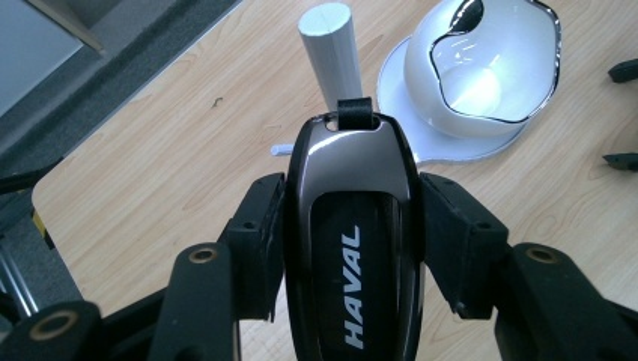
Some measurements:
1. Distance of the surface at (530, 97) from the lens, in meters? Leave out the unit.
0.304
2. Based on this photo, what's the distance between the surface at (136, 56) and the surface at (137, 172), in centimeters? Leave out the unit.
103.5
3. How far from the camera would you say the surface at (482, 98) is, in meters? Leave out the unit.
0.348
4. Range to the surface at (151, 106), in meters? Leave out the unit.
0.439
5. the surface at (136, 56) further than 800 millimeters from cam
yep
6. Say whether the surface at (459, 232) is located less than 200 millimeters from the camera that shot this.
yep
